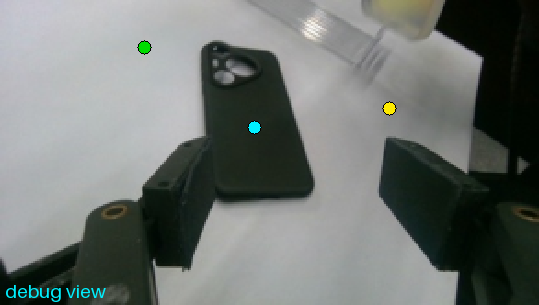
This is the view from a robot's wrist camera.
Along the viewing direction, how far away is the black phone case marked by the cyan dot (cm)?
22.0 cm
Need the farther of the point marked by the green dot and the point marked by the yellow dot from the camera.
The point marked by the yellow dot
